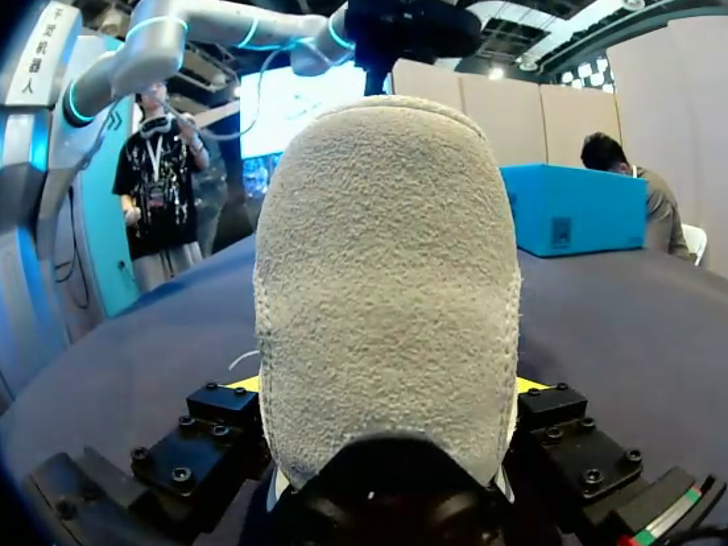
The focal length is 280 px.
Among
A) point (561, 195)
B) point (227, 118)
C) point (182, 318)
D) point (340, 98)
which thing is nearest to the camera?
point (182, 318)

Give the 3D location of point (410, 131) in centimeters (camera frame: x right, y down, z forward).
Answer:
(1.1, -3.6, 6.4)

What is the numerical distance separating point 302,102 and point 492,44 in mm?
4388

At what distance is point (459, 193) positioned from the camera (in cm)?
6.3

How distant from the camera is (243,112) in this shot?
5.169ft

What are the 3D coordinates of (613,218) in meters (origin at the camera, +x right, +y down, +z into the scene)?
(0.430, -0.095, 0.329)

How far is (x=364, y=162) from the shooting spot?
64 mm

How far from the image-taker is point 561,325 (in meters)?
0.183

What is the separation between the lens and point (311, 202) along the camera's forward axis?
2.59 inches

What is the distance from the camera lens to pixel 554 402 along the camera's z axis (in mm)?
63

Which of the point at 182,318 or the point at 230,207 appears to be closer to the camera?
the point at 182,318

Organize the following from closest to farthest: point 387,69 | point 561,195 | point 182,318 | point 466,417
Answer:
1. point 466,417
2. point 387,69
3. point 182,318
4. point 561,195

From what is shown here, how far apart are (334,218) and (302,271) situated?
0.014m

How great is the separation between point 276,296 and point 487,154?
2.69 inches

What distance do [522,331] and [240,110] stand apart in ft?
6.800

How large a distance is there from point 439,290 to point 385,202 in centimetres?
2.4

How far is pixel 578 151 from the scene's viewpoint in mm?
1751

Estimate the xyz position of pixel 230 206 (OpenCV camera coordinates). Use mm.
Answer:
(-1147, -557, 2126)

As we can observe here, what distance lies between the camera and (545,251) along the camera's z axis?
0.350 meters

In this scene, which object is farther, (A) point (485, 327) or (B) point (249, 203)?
(B) point (249, 203)

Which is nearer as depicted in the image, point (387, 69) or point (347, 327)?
point (347, 327)

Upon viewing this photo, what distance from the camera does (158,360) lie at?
7.28 inches

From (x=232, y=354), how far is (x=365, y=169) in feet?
0.634
